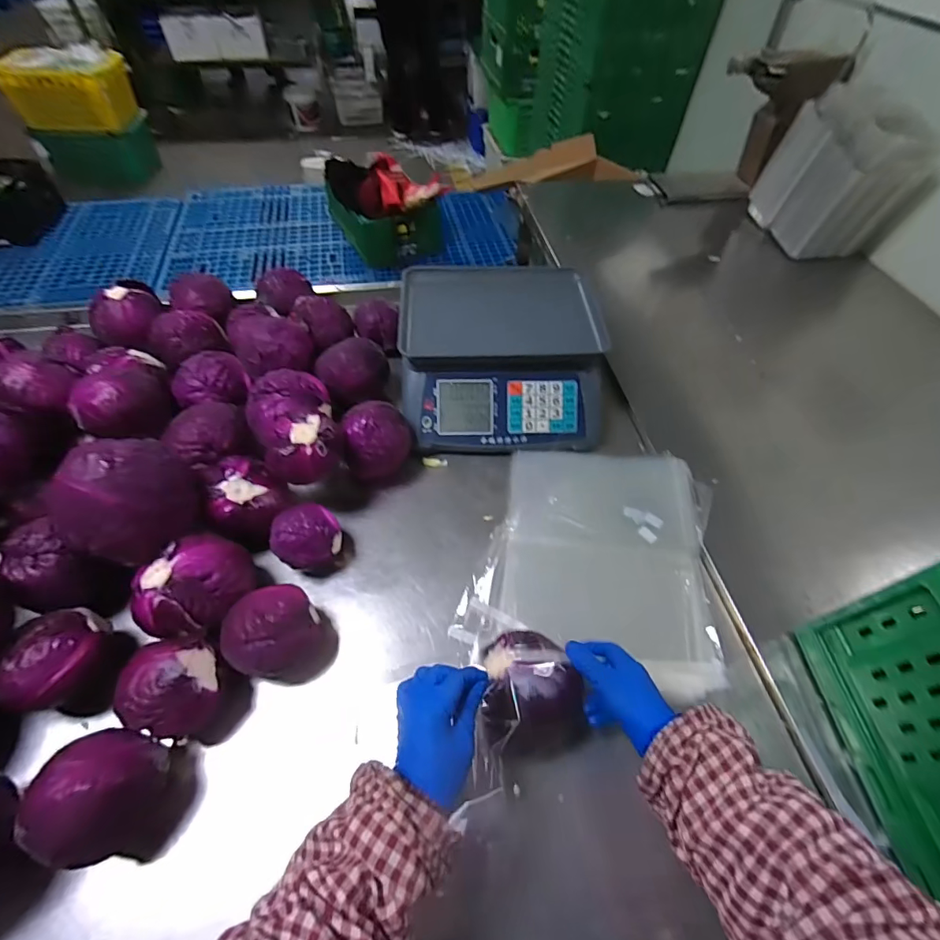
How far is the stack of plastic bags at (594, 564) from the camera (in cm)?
64.0
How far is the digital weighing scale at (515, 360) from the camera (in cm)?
79.2
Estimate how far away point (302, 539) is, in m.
0.568
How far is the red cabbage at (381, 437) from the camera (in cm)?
68.6
